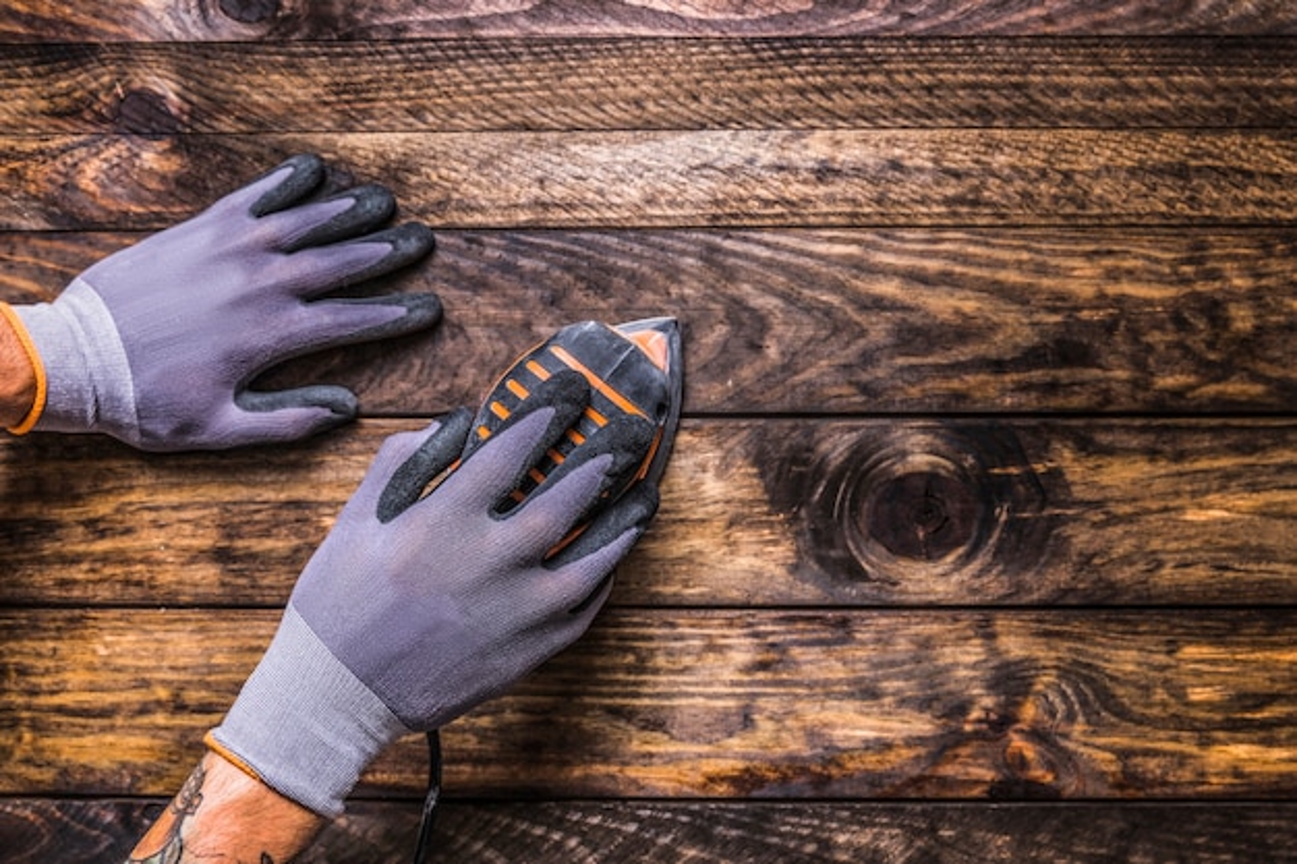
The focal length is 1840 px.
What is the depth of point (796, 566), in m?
0.84
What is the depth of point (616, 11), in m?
0.85
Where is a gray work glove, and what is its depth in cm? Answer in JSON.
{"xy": [436, 591], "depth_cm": 78.8}
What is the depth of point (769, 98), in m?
0.85
